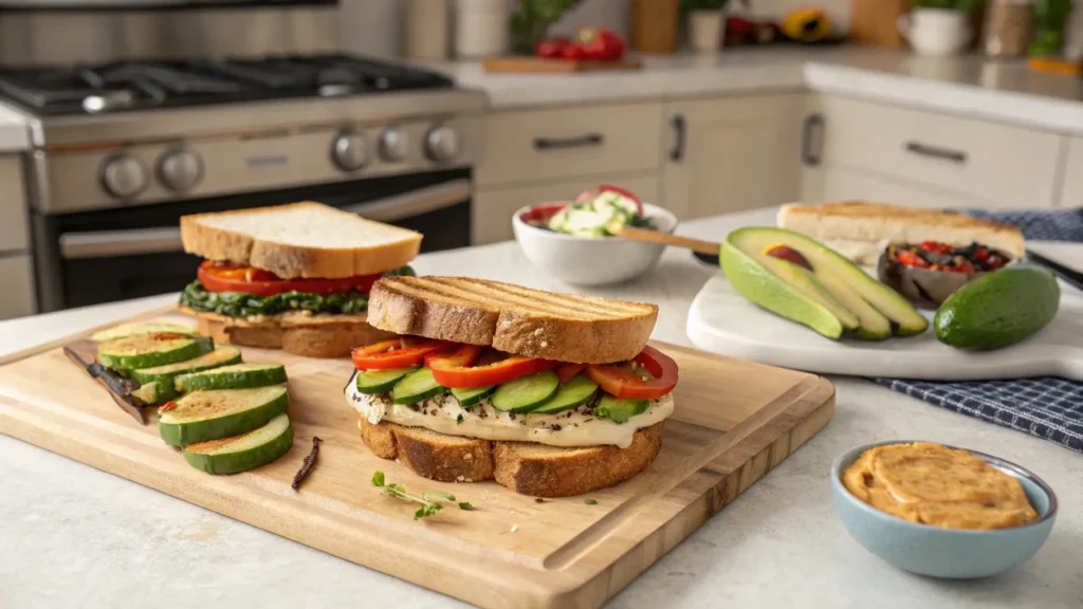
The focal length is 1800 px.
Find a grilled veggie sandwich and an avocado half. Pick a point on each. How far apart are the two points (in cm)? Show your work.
Grilled veggie sandwich: at (511, 384), depth ≈ 85.4 cm
Avocado half: at (814, 288), depth ≈ 101.0 cm
Offset across the image ≈ 17.4 cm
Depth offset = 101.0 − 85.4 = 15.6 cm
Distance = √(offset across the image² + depth offset²) = √(17.4² + 15.6²) = 23.4 cm
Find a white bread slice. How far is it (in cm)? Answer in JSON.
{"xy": [513, 460], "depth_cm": 83.4}
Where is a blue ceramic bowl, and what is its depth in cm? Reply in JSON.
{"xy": [939, 539], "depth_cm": 74.2}
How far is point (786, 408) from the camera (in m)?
0.915
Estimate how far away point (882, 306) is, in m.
1.004
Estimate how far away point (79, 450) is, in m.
0.863
